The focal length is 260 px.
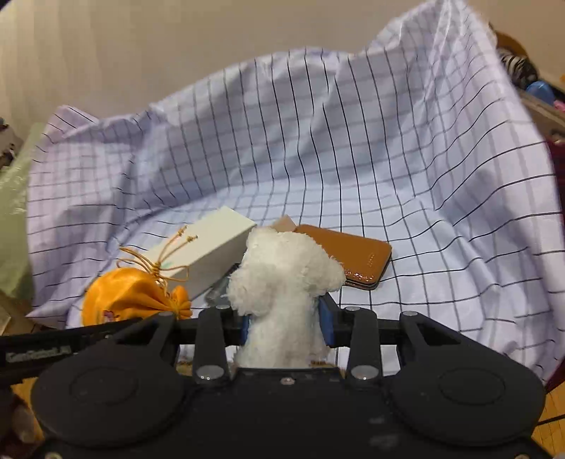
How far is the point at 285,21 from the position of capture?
40.7 cm

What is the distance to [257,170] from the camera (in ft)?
1.793

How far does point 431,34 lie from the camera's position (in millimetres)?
348

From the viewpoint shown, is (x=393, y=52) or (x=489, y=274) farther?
(x=393, y=52)

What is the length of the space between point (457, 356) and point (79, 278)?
1.831ft

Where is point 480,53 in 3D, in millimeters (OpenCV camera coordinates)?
(301, -284, 260)

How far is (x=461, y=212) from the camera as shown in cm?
32.4

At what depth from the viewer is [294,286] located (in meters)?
0.117

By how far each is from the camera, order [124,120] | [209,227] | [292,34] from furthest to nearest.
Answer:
1. [124,120]
2. [292,34]
3. [209,227]

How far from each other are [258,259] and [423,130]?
42.5 centimetres

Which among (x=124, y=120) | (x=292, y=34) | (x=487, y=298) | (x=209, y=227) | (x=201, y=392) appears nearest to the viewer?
(x=201, y=392)

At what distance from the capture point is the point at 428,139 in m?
0.403

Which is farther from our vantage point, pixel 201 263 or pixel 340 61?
pixel 340 61

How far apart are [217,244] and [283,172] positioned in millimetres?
248

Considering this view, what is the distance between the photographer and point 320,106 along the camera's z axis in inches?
17.54

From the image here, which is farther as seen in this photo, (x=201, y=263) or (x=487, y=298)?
(x=201, y=263)

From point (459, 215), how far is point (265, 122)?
39.1cm

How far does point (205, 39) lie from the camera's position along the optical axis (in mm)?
428

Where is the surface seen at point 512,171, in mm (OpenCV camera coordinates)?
(245, -67, 207)

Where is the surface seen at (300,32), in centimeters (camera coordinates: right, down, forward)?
(2.2, -40.4, 42.1)

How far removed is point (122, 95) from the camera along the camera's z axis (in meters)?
0.483

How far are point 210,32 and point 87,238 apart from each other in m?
0.499

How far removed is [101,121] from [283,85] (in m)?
0.445
